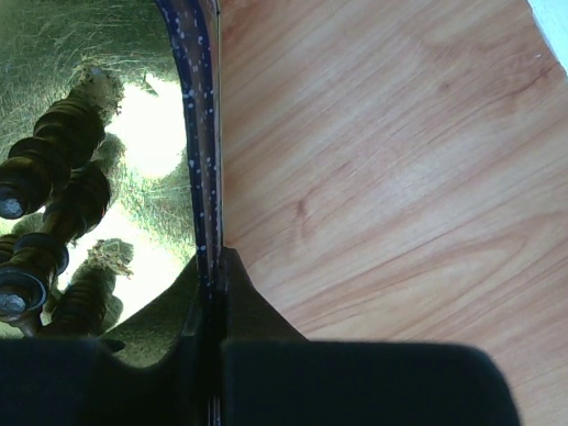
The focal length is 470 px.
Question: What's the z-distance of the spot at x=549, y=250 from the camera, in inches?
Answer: The depth is 7.8 in.

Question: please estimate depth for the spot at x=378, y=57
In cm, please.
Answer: It's 16.4 cm away.

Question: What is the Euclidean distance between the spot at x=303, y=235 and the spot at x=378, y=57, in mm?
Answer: It comes to 72 mm.

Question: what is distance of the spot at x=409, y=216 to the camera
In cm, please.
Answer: Somewhere near 18.9 cm.

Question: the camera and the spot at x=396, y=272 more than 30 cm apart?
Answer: no

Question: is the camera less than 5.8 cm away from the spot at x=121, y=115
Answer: no

